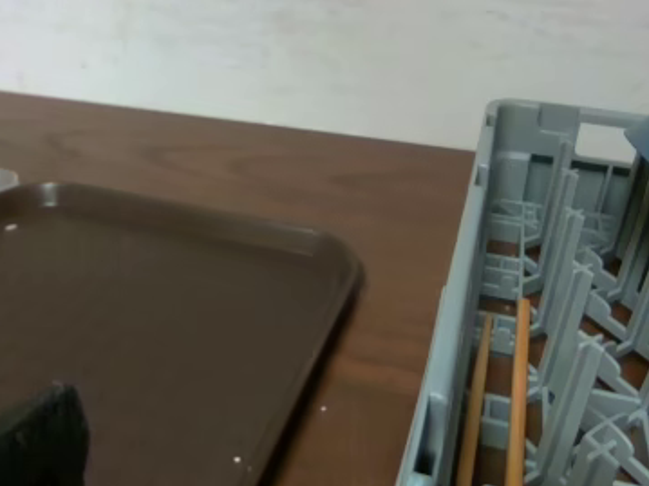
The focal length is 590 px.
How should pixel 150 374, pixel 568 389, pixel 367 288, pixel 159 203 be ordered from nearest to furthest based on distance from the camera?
1. pixel 568 389
2. pixel 150 374
3. pixel 367 288
4. pixel 159 203

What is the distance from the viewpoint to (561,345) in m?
0.289

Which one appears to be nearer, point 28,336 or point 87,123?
point 28,336

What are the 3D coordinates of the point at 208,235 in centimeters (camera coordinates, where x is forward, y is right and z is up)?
(45.1, -8.6, 0.6)

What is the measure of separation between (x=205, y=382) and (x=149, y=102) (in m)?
0.435

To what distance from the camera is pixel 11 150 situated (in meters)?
0.580

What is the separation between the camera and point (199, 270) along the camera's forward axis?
0.417m

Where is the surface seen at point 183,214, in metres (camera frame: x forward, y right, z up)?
(0.461, -0.107, 0.023)

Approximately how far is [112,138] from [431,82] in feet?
1.066

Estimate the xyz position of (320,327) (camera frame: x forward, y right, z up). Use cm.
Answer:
(36.2, -0.1, -5.1)

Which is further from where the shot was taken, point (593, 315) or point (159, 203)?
point (159, 203)

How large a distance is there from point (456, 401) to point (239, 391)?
0.432ft

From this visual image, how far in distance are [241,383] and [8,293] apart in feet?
0.578

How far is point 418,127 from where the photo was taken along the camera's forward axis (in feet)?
1.959

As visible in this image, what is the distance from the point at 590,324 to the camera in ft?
1.203

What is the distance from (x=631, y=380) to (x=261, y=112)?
45.4 cm

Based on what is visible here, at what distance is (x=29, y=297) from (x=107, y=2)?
37.1 centimetres

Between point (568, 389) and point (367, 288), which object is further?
point (367, 288)

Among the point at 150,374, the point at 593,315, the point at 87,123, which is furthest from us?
the point at 87,123

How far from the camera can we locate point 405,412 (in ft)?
1.022

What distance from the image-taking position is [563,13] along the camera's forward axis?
19.76 inches

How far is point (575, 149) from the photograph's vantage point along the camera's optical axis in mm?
455

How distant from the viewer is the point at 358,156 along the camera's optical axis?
58.0cm
